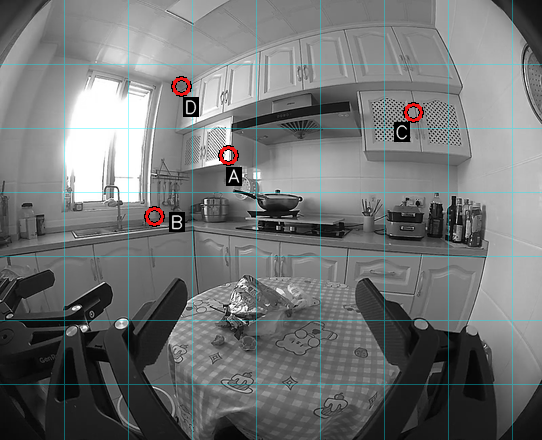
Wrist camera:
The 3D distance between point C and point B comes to 2.38m.
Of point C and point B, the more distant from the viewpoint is point B.
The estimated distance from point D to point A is 1.22m.
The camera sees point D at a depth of 1.94m.
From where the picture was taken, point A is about 1.76m away.
